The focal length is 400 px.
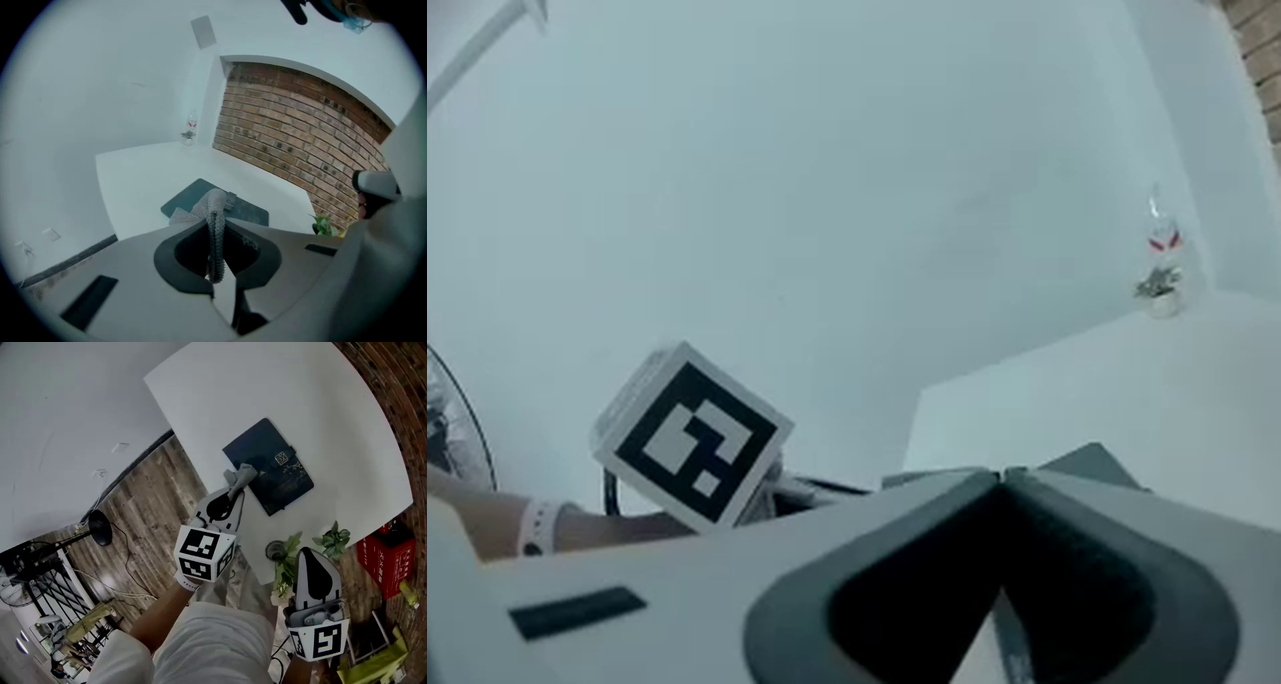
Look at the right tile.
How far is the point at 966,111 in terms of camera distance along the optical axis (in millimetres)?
708

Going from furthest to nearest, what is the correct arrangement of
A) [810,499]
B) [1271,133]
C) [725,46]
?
[725,46]
[1271,133]
[810,499]

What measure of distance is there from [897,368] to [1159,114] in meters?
0.738

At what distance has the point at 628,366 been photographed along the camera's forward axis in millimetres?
1104

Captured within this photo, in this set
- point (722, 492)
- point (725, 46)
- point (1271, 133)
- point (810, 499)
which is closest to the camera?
point (722, 492)

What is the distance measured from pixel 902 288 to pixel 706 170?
20.74 inches

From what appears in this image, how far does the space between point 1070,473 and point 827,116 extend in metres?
0.798

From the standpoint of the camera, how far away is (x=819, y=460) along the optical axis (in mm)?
981

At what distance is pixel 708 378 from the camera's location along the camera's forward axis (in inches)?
7.73

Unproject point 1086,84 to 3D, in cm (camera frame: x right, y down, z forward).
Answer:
(44.2, -52.2, 61.7)

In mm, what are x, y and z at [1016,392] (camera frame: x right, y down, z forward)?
(239, 82, 577)

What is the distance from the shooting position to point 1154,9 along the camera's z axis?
17.41 inches

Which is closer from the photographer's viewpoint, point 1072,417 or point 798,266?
point 1072,417

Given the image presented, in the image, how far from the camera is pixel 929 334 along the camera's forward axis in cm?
83.1

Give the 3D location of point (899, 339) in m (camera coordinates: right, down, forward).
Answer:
(0.092, -0.005, 0.853)

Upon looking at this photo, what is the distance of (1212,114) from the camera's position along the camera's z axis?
45.9cm

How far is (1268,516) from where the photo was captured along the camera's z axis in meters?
0.178

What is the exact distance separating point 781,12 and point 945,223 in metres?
0.625

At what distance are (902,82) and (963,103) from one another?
5.46 inches

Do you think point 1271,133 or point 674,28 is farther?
point 674,28

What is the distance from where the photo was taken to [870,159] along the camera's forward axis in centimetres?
78.9

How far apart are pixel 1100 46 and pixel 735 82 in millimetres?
811

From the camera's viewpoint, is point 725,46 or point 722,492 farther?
point 725,46
